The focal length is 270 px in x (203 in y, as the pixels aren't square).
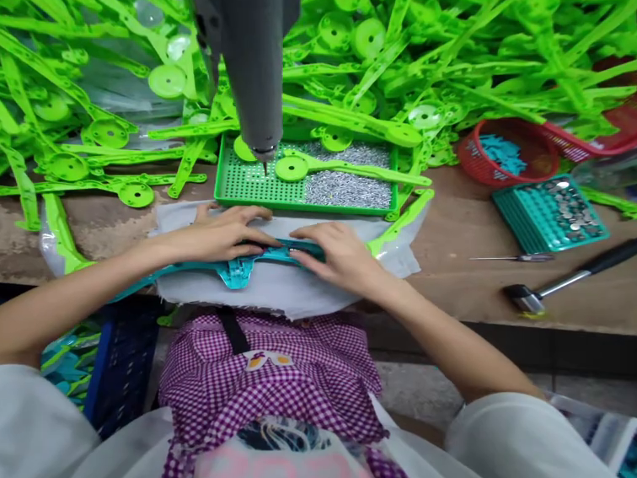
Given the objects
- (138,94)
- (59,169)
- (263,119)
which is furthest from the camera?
(138,94)

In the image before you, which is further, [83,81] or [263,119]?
[83,81]

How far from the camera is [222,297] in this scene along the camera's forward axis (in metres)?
0.336

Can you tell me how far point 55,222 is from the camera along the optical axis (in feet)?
0.950

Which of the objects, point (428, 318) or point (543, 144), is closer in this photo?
point (428, 318)

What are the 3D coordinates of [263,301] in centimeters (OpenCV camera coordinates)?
(-7.3, 11.1, 34.9)

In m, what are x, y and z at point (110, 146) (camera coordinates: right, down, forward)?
(-0.289, -0.174, 0.337)

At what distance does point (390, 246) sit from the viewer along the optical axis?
1.287 ft

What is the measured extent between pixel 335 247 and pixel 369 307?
0.483 ft

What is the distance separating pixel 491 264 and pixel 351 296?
8.81 inches

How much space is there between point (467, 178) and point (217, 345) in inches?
19.93

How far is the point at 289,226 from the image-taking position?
0.379 meters

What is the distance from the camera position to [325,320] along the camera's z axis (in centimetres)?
45.5

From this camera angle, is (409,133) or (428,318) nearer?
(428,318)

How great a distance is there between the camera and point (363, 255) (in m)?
0.316

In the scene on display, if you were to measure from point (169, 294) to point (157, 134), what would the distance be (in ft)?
0.888

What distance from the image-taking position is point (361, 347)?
468mm

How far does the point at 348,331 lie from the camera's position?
467 millimetres

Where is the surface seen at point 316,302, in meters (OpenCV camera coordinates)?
(-0.003, 0.114, 0.365)

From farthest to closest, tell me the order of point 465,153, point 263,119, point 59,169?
point 465,153 → point 59,169 → point 263,119

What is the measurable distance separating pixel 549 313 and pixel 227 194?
1.737 ft

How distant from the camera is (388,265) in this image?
1.354 ft

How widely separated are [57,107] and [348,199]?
15.99 inches
